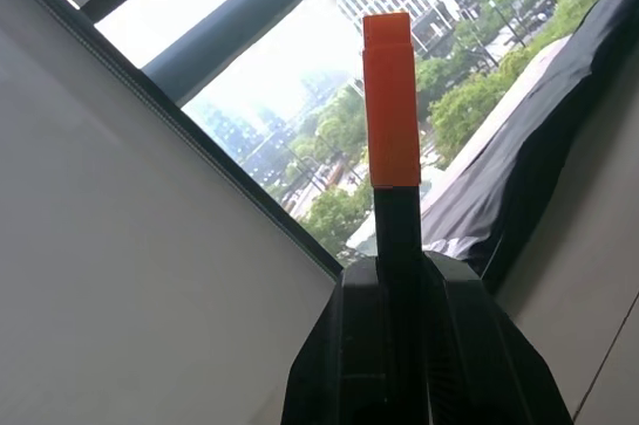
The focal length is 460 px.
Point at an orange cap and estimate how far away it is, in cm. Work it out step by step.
Position in the image: (387, 50)
Edge pixels: (386, 15), (395, 185)
Span in the image = sqrt((395 - 386)^2 + (185 - 15)^2) = 170 px
Physical span ≈ 3.2 cm
Depth = focal length * physical span / span in the image = 460 * 3.2 / 170 = 8.7 cm
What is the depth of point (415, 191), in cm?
8.3
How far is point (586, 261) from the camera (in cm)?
28.9
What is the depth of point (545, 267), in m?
0.314
